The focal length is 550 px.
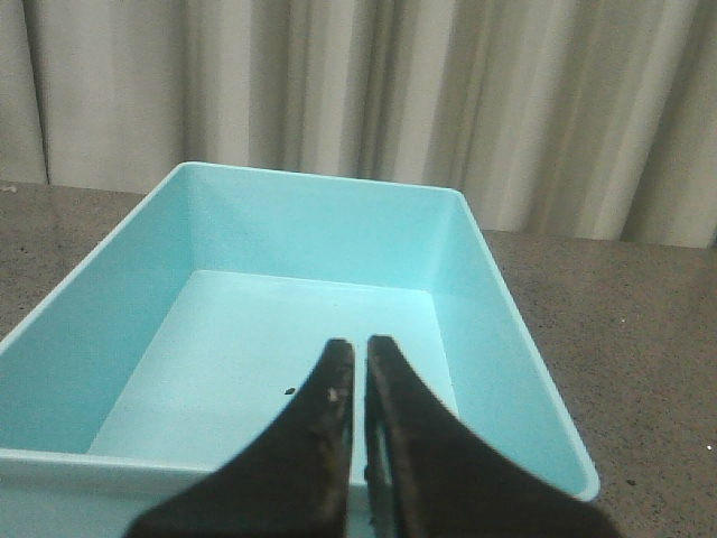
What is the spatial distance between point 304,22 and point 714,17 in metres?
0.449

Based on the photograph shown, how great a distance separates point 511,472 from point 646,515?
0.315 meters

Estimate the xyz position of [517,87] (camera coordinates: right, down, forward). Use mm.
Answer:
(178, -179, 626)

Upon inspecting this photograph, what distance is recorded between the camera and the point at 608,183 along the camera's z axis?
0.665 m

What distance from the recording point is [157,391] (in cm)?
35.2

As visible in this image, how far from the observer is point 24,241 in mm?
508

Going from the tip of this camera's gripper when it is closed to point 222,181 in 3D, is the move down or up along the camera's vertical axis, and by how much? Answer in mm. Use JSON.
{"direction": "up", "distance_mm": 88}

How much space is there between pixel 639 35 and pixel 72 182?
655mm

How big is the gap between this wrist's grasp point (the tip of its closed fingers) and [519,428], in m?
0.169

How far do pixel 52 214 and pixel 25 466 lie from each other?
436 mm

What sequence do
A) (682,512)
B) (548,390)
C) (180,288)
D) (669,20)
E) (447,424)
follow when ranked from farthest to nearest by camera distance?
(669,20)
(180,288)
(682,512)
(548,390)
(447,424)

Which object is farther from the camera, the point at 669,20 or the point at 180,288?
the point at 669,20

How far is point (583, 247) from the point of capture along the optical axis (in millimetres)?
660

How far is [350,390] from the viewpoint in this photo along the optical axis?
9.0cm

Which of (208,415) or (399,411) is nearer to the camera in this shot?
(399,411)

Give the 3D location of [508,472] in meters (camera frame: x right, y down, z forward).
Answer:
(0.018, 0.027, 0.067)

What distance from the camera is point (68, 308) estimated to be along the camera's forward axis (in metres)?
0.276

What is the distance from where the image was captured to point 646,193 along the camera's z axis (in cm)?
69.4

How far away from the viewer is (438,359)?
0.420 m

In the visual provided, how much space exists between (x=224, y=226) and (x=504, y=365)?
0.928ft

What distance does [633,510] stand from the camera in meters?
0.318

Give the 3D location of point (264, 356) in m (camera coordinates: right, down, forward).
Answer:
(-0.068, 0.079, 0.397)

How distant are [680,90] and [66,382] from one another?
679 millimetres

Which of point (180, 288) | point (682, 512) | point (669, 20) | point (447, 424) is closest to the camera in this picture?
point (447, 424)

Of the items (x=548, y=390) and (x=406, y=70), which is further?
(x=406, y=70)

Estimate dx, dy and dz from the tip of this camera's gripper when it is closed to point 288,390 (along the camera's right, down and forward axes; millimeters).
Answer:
(-47, 62, 251)

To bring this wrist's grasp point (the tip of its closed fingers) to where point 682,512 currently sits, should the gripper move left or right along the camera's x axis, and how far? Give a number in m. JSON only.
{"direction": "right", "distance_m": 0.187}
